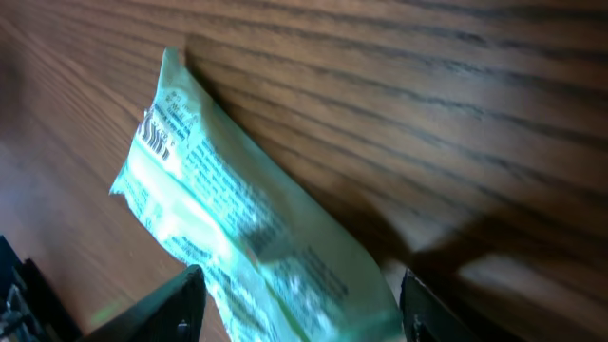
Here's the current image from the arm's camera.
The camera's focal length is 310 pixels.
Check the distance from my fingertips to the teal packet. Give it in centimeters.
0.4 centimetres
